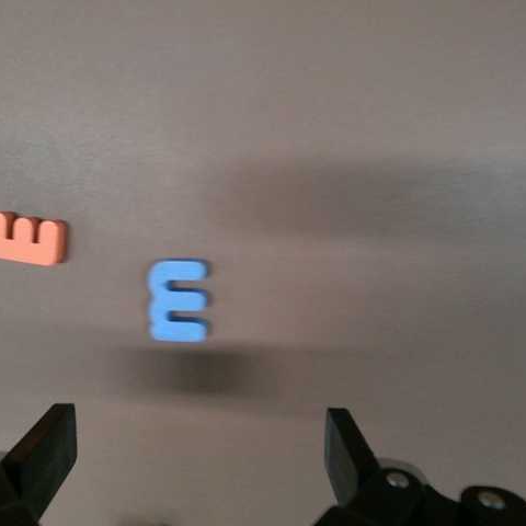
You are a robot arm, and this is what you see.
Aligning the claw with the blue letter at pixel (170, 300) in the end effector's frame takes 1.5 cm left and 4.5 cm up.
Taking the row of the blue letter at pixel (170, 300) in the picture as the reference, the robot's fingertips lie below it.
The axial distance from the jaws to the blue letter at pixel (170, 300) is 2.8 cm.
